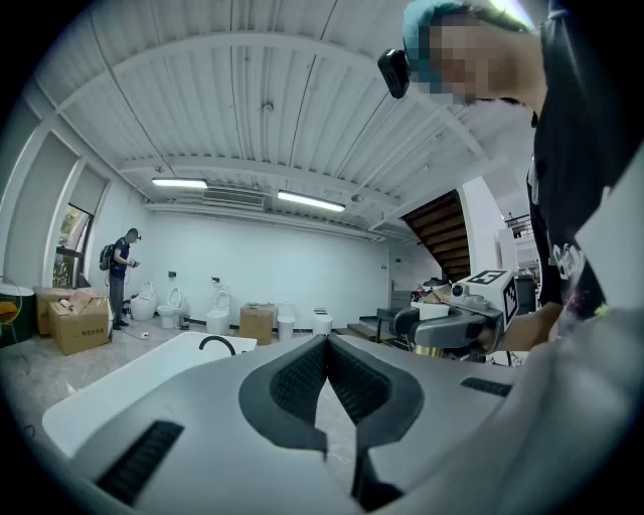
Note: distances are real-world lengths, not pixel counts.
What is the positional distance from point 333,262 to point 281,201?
1.938 m

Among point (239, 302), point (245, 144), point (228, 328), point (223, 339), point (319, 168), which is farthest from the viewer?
point (239, 302)

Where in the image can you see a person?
(123, 268)

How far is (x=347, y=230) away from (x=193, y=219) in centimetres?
384.3

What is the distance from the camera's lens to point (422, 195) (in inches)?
83.06

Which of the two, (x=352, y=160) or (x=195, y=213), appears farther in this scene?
(x=195, y=213)

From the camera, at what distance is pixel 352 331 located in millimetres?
3338

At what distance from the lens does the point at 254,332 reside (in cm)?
245.3

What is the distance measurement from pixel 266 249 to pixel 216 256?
1182 mm

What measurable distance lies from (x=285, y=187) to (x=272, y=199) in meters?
0.633

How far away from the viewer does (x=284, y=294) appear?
342.4cm

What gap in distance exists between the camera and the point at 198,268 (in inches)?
116.04

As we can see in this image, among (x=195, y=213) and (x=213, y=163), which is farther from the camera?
(x=195, y=213)

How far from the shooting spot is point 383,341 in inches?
83.39

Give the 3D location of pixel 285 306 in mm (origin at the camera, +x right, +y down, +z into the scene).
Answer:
(-816, 1090, 3147)

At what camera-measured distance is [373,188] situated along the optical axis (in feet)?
8.330

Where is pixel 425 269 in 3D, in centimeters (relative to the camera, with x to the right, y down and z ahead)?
(360.7, 46.4, 478.8)

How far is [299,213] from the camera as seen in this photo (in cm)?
377.7
